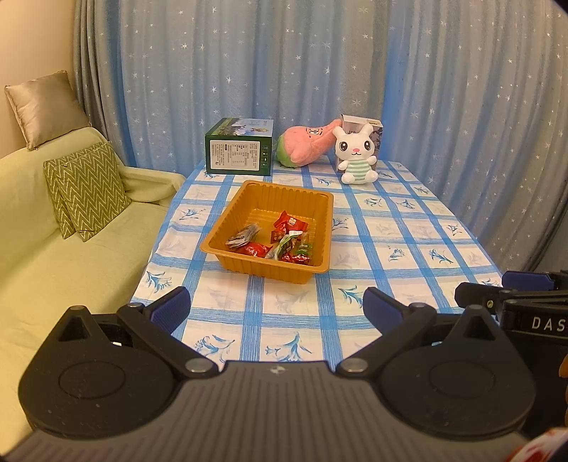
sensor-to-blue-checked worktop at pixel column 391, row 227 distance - 62.3 cm.
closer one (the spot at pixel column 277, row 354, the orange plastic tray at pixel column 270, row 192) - The spot at pixel column 277, row 354.
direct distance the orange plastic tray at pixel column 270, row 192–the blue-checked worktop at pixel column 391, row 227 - 31.5 cm.
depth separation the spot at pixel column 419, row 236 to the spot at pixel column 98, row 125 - 63.4 cm.
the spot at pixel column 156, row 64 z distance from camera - 104.1 cm.
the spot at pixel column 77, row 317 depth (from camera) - 7.1 cm.
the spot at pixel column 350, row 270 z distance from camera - 49.9 cm.
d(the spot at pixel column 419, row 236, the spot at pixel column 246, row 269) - 43.7 cm.
